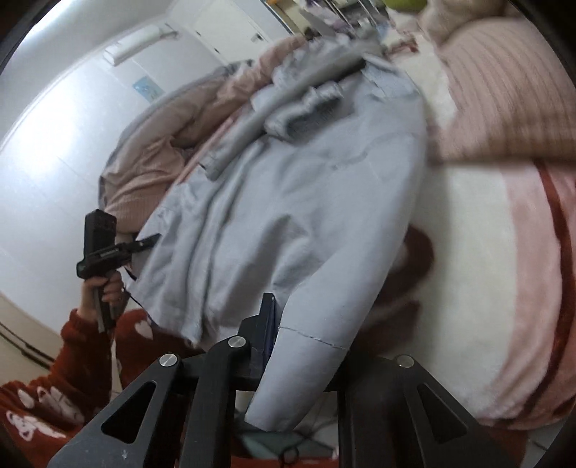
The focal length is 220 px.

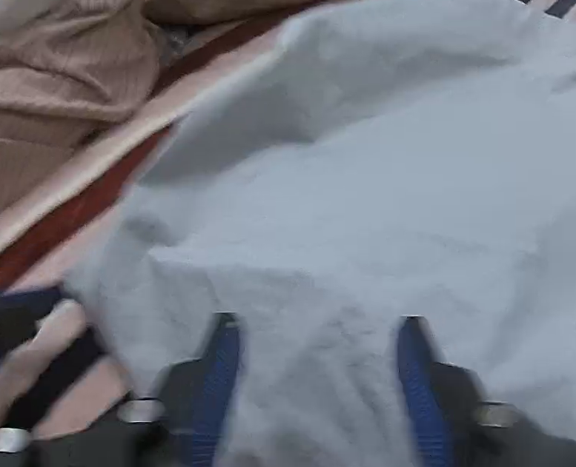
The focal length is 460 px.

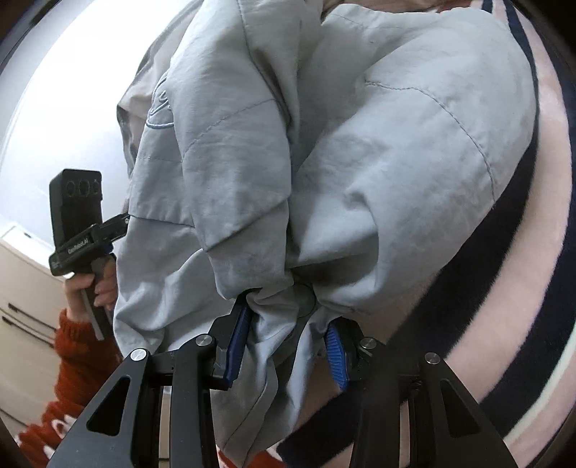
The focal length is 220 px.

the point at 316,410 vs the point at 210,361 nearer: the point at 210,361
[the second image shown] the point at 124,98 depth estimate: 54.3 cm
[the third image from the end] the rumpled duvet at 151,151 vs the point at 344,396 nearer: the point at 344,396
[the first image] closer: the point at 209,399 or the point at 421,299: the point at 209,399
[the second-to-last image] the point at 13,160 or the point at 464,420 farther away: the point at 13,160
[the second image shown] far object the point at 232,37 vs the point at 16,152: the point at 232,37
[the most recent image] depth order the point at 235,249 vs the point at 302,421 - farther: the point at 302,421
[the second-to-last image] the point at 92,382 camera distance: 25.8 cm
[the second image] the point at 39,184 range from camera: 48.8 cm
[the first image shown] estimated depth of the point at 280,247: 15.5 cm
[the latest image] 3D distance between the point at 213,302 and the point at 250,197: 8.0 cm
